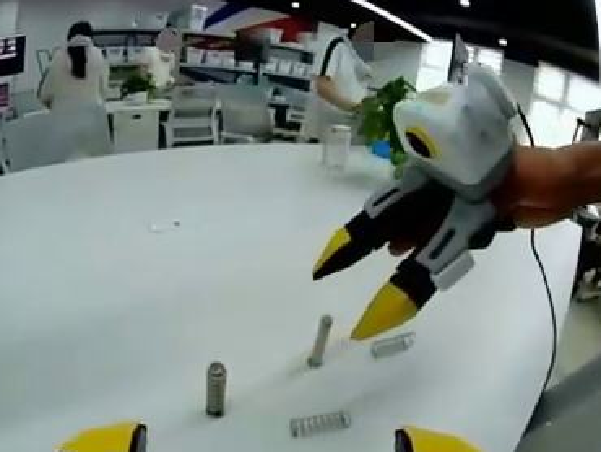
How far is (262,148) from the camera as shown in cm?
129.5

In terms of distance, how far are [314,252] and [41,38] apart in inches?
230.99

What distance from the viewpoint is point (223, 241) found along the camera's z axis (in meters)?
0.542

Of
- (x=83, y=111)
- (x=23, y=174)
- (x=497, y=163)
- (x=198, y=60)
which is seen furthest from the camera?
(x=198, y=60)

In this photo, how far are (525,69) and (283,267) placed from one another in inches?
238.96

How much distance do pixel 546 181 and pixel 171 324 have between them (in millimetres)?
380

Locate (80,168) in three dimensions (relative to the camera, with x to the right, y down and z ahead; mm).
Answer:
(-623, -187, 835)

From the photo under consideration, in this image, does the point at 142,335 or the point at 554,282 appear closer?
the point at 142,335

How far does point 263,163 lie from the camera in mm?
1077

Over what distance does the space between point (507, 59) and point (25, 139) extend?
6357 millimetres

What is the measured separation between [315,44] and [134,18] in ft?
11.052

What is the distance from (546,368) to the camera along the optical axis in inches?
14.25

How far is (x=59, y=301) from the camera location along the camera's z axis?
335mm

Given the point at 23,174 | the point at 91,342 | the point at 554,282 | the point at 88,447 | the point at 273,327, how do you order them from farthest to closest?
the point at 23,174
the point at 554,282
the point at 273,327
the point at 91,342
the point at 88,447

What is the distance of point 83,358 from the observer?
27.0 cm

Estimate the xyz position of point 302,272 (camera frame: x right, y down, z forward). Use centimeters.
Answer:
(0.4, 6.7, 49.4)

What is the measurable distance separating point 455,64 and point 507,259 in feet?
5.670

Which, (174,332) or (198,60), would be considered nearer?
(174,332)

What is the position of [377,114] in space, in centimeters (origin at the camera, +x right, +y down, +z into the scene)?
(20.8, -30.3, 87.9)

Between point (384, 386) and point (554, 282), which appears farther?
point (554, 282)

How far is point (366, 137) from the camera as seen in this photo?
98.3cm

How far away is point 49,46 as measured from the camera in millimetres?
3749

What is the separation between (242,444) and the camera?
0.229 m
